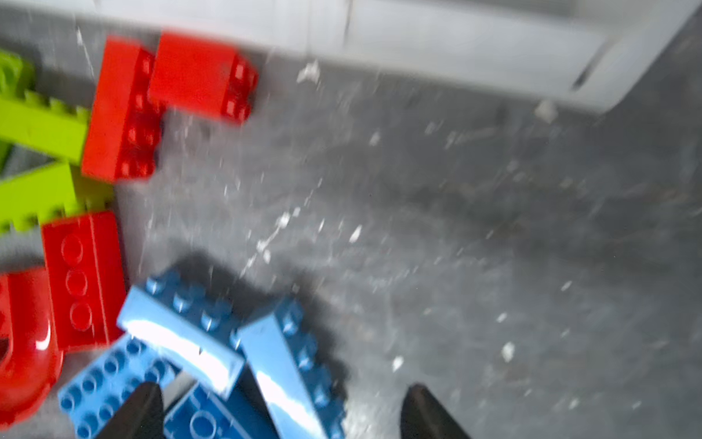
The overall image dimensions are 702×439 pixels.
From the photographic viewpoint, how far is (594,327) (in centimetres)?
20.1

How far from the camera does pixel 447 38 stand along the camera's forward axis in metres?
0.152

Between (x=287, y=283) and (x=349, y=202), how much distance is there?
5.1 centimetres

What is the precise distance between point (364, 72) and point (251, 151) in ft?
0.226

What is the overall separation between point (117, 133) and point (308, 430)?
0.153 metres

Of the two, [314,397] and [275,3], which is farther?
[314,397]

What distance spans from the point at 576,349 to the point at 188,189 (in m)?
0.200

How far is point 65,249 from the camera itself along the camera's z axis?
18.4 cm

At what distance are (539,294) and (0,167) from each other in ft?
0.985

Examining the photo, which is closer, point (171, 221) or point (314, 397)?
point (314, 397)

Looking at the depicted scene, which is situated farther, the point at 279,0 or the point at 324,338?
the point at 324,338

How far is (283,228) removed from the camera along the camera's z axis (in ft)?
0.660

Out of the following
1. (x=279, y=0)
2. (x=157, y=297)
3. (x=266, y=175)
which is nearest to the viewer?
(x=279, y=0)

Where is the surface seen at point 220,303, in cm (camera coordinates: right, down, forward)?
(-6.8, 4.0, 19.7)

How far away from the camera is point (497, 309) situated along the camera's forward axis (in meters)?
0.201

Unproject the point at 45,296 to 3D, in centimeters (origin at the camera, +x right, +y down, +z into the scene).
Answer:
(-17.2, 4.1, 19.9)

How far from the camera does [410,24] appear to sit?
0.149 m

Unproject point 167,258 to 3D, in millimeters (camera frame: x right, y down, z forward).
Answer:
(-101, 20, 204)

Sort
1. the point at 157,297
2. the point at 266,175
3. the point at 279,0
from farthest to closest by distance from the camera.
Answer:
the point at 266,175, the point at 157,297, the point at 279,0

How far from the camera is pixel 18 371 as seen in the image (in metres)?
0.200

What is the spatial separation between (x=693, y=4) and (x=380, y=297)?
150 millimetres

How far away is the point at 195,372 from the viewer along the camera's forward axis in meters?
0.178

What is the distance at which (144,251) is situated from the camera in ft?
0.670
